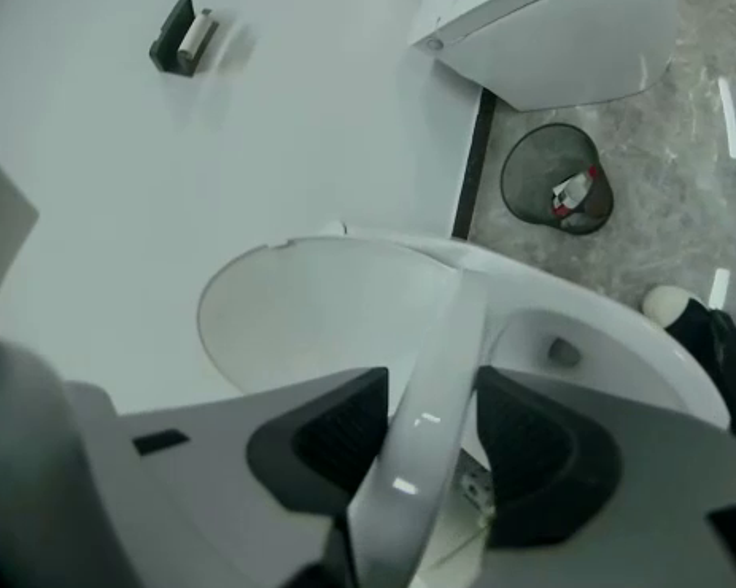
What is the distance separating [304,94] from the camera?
0.542m

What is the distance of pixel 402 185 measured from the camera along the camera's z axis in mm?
745

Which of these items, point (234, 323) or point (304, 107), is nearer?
point (234, 323)

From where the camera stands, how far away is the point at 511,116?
2.173 feet

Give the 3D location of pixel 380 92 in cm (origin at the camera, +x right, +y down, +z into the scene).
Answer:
(0.8, -62.6, 60.1)

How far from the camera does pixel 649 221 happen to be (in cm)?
31.6

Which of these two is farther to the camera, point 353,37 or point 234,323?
point 353,37

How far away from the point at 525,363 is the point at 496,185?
0.661 m

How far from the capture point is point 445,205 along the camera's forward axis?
2.729ft

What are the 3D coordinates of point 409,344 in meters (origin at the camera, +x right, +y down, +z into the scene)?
(0.075, 0.095, 0.449)

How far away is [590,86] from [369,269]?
80.2 centimetres

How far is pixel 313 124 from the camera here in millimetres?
585

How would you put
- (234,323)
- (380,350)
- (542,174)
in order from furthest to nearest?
(542,174)
(380,350)
(234,323)

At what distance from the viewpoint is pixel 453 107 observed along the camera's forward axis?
2.267 feet

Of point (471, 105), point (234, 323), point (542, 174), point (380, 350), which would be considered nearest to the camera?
point (234, 323)

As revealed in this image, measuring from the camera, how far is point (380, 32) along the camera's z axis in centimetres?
51.0

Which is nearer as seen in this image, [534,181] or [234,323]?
[234,323]

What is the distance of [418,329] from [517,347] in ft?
0.770

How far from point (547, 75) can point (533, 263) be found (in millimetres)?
593

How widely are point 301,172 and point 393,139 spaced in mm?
315

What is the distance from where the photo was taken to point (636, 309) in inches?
14.63

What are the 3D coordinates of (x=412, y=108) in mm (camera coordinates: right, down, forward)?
(123, -620, 652)

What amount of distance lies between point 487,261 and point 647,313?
18.69 inches
